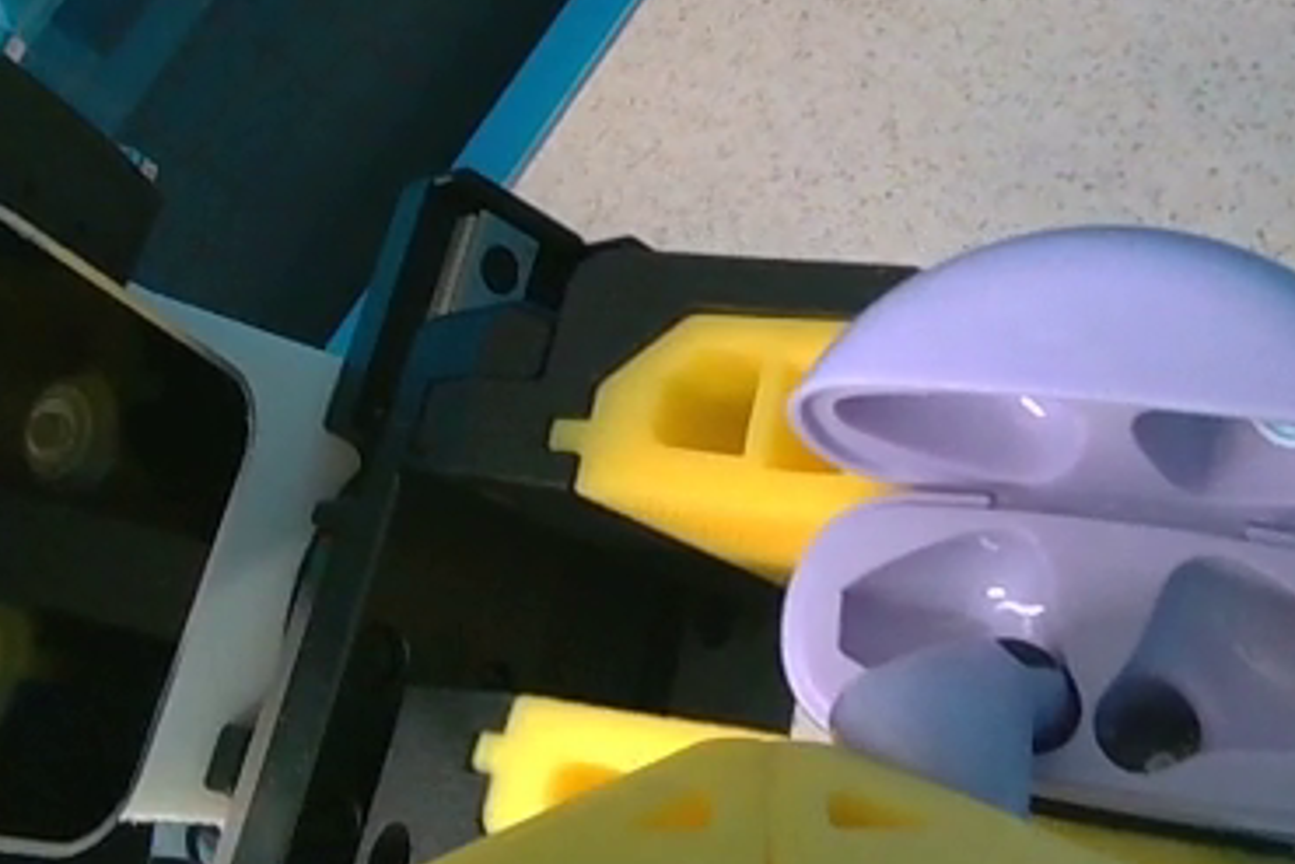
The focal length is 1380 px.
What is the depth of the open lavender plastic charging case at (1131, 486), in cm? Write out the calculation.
Actual size ~ 4.1 cm
Opposite edges: (1109, 811), (1150, 232)
Apparent size = sqrt((1150 - 1109)**2 + (811 - 232)**2) = 580 px
Depth = focal length * actual size / apparent size = 1380 * 4.1 / 580 = 9.8 cm
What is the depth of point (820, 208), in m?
0.64
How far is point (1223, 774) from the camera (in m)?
0.10
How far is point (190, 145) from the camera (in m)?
0.73
